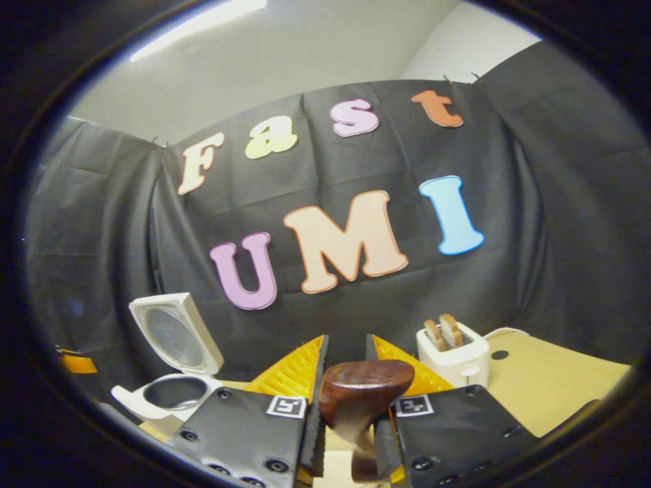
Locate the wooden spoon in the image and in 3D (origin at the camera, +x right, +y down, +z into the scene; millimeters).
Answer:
[359,393], at (9, 53, 52)

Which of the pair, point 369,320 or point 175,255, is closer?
point 369,320

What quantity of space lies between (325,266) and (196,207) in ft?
2.166

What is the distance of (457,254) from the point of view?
2.092 feet

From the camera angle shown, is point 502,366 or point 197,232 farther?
point 197,232

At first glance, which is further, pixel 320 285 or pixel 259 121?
pixel 259 121

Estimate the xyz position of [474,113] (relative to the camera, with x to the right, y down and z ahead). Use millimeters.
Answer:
(603, -646, 597)

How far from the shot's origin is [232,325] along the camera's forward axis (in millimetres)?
789

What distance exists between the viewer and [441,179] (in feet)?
2.189

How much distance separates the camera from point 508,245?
0.565m

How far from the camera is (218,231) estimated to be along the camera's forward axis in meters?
0.825

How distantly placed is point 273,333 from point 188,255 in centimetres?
52.0

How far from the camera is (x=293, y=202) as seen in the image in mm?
758

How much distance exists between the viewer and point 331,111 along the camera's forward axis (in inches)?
30.44

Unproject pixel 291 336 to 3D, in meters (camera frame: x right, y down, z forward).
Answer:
(-0.136, 0.394, 0.751)

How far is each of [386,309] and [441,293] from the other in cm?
20.2

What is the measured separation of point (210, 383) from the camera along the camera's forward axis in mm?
363

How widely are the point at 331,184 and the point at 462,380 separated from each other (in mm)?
756
